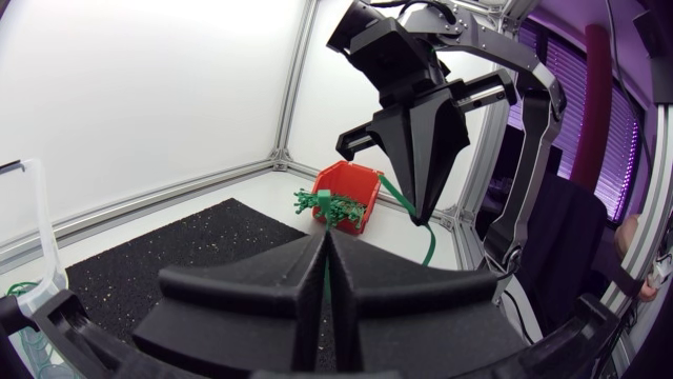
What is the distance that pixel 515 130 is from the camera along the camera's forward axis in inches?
54.37

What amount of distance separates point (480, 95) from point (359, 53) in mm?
94

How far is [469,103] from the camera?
0.145 meters

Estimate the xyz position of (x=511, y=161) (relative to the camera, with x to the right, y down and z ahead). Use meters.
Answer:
(1.427, -0.077, 1.437)

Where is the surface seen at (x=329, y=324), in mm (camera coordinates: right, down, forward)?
(4, 214, 285)

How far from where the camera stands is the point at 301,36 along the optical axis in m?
0.798

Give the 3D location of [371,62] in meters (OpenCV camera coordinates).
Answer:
(0.034, -0.081, 0.163)

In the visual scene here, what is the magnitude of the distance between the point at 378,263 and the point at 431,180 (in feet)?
0.297

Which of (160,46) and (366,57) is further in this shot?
(160,46)

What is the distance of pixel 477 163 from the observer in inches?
25.60

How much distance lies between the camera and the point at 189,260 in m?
0.332

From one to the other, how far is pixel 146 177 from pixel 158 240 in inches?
7.44

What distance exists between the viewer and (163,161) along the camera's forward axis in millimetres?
483

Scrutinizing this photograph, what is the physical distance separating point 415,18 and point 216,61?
0.530m

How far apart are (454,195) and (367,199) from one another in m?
0.316

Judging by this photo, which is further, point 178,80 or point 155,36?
point 178,80

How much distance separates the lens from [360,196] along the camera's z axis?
2.362 ft

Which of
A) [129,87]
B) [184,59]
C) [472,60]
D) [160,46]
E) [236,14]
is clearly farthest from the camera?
[472,60]

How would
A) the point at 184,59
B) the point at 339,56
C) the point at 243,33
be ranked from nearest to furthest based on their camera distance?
the point at 184,59 < the point at 243,33 < the point at 339,56

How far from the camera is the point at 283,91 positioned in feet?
2.825

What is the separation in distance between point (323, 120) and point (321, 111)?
1.43 inches

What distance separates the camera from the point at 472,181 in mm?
666

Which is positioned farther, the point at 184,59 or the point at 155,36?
the point at 184,59
